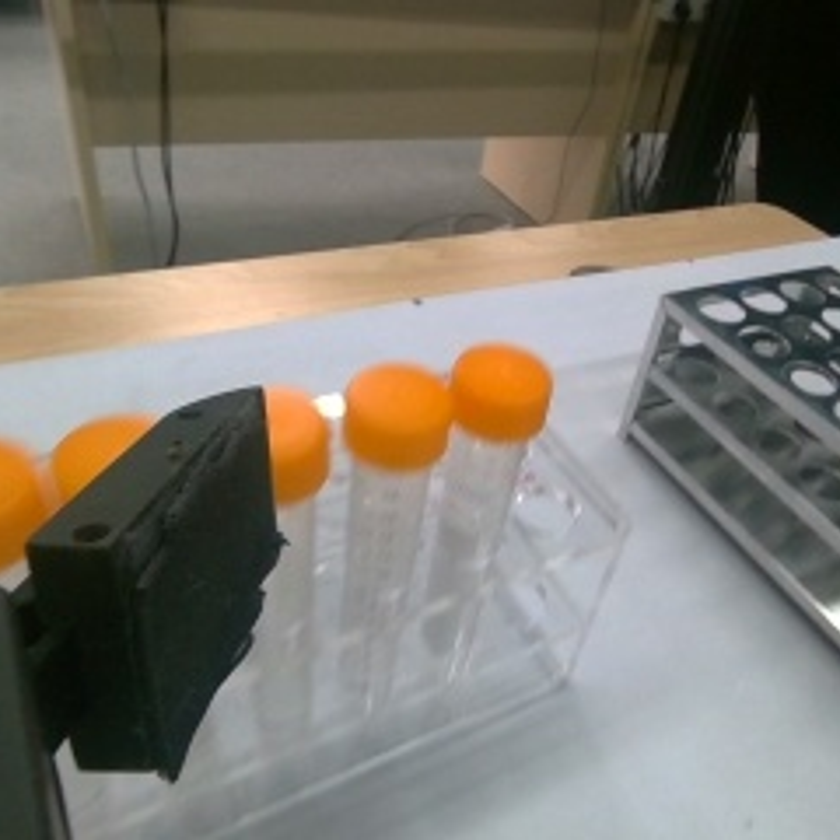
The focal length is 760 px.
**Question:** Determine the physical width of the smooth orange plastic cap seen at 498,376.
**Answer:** 0.8 in, roughly.

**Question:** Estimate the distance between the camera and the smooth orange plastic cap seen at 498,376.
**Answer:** It's 6.1 in away.

